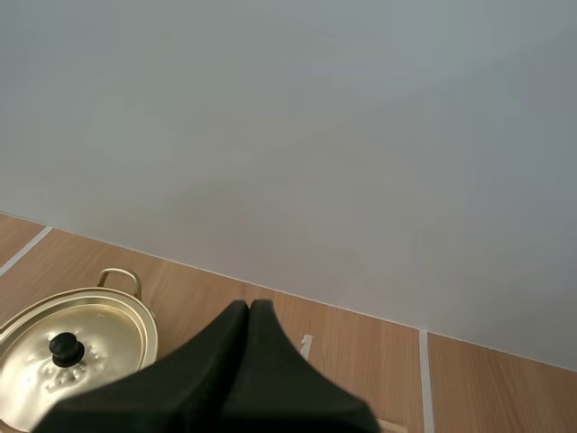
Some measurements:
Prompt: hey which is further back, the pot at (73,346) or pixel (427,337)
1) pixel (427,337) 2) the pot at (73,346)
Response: 1

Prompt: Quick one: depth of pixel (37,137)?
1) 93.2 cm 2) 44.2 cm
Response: 2

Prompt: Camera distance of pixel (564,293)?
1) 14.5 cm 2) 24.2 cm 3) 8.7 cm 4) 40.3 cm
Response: 4

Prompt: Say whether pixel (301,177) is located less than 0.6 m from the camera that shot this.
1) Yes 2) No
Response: 1

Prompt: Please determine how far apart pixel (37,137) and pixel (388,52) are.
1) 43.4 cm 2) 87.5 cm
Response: 1

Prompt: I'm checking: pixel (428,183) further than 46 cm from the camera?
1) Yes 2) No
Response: 2

